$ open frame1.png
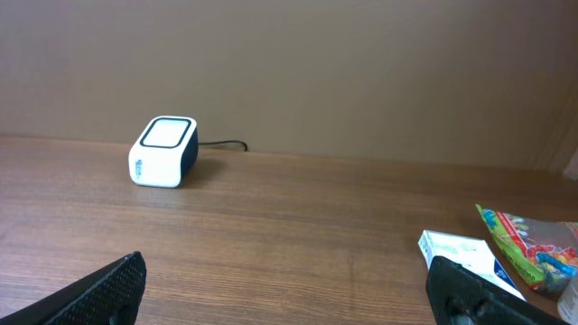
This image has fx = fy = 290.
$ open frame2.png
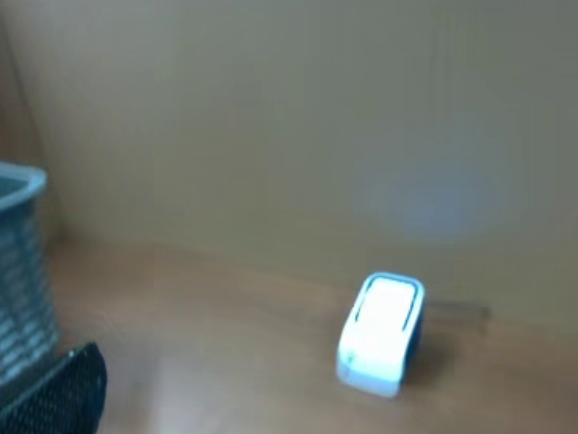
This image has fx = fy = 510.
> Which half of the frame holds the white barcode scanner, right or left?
right
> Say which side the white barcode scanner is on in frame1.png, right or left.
left
